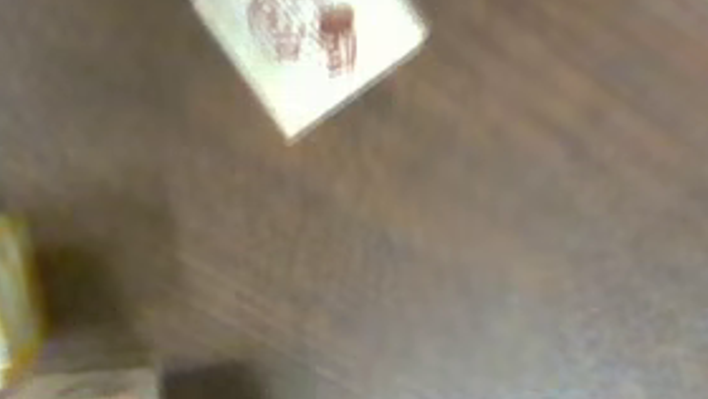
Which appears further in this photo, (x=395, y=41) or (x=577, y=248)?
(x=577, y=248)

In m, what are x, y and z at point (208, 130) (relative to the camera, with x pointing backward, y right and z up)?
(-0.174, -0.031, 0.015)

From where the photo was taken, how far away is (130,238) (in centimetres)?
17.5

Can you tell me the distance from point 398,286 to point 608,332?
4.7 cm

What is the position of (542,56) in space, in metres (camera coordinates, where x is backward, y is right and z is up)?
(-0.179, 0.037, 0.029)

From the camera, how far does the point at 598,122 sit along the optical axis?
18.2 cm

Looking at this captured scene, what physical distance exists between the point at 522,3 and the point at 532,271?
5.6 cm

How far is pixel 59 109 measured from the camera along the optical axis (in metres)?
0.170

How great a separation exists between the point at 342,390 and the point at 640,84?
0.295 ft

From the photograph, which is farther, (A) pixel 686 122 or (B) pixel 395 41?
(A) pixel 686 122

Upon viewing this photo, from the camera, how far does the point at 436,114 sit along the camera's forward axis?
178mm

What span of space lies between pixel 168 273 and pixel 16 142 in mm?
43

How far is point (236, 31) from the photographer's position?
14.2cm

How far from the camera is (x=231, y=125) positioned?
17.4cm

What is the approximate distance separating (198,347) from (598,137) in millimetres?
96

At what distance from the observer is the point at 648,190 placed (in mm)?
185

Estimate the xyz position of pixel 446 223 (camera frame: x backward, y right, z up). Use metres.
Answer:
(-0.182, 0.019, -0.006)

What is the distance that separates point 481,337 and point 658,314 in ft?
0.126

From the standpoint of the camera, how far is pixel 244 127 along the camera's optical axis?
6.87 inches

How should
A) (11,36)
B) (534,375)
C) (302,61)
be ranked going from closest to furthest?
(302,61) < (11,36) < (534,375)

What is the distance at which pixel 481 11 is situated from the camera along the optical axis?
0.578 ft

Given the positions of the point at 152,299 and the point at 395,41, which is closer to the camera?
the point at 395,41

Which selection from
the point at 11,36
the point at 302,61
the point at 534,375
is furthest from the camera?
the point at 534,375
